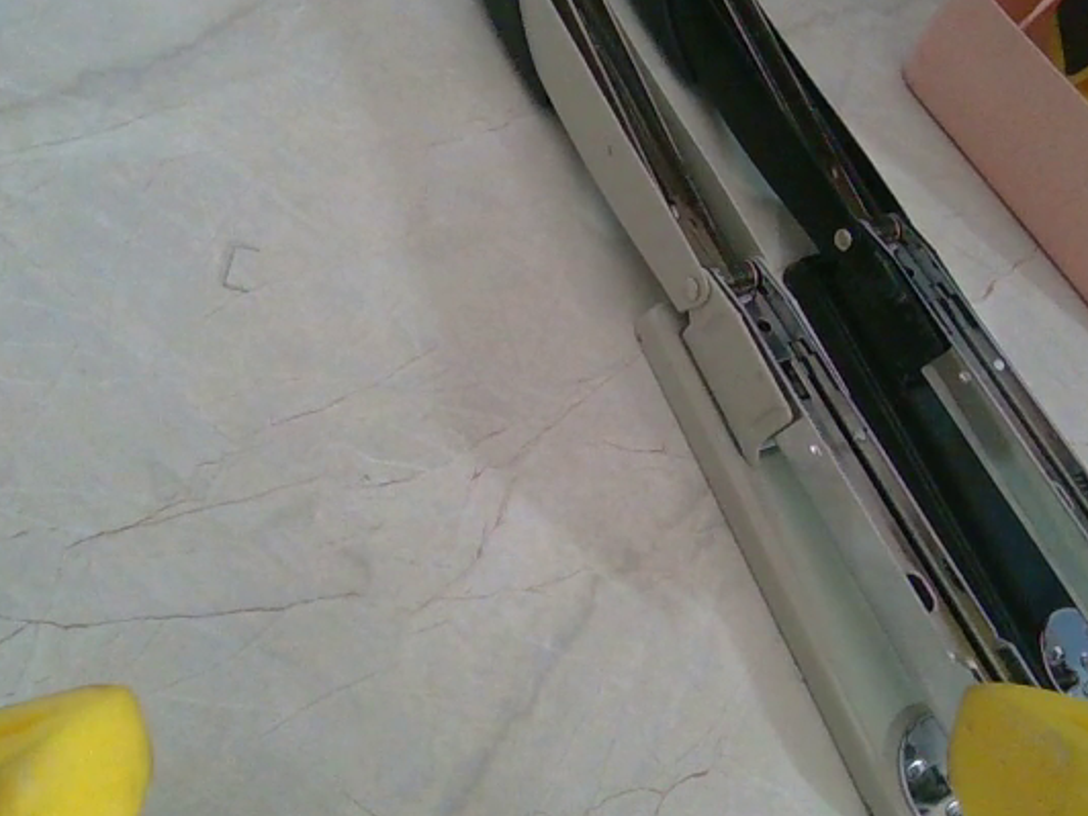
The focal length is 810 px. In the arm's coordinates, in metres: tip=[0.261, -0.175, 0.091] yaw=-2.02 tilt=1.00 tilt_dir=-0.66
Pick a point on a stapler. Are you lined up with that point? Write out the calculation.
Stapler: pixel (800, 405)
Where the gripper would land if lowered straight down: (427, 787)
Offset right in the picture ≈ 0.075 m
Offset up in the picture ≈ 0.079 m
Picture right, in the arm's axes = (cos(yaw), sin(yaw)) = (cos(-2.02), sin(-2.02)) = (-0.434, -0.901)
Picture up, in the arm's axes = (-sin(yaw), cos(yaw)) = (0.901, -0.434)
Move = offset right × picture right + offset up × picture up = 0.075 × (-0.434, -0.901) + 0.079 × (0.901, -0.434) = (0.039, -0.102) m
New position = tip + move = (0.261, -0.175) + (0.039, -0.102) = (0.300, -0.277) m
Distance to move = √(0.039² + (-0.102)²) = 0.109 m
Lined up (within 0.02 m)? 0.109 ≥ 0.02, so no
